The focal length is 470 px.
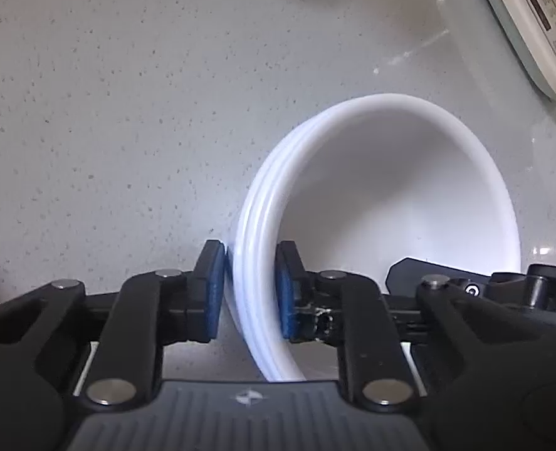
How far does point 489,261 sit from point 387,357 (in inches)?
5.01

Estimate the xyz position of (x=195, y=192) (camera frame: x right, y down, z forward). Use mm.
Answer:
(-33, -13, 185)

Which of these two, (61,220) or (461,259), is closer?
(61,220)

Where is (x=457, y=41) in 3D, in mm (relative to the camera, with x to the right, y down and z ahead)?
(123, -119, 283)

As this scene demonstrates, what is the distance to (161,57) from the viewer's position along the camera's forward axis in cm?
18.3

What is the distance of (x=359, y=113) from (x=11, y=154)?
0.408 ft

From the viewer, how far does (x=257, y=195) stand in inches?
5.24

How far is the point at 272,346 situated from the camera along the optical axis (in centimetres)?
12.9

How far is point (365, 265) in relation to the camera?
0.20 meters

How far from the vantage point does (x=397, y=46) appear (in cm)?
25.3

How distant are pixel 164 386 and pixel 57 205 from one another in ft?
0.38

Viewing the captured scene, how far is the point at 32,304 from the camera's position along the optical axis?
0.09 m

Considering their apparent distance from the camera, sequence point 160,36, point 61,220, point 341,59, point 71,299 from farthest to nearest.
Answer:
1. point 341,59
2. point 160,36
3. point 61,220
4. point 71,299

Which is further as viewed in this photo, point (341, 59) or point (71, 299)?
point (341, 59)

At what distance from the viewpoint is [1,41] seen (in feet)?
0.49

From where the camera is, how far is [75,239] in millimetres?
161

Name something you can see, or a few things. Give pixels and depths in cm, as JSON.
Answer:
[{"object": "stacked bowls", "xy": [378, 200], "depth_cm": 19.9}, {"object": "worktop", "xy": [101, 49], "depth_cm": 17.1}]

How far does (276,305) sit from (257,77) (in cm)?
11.6
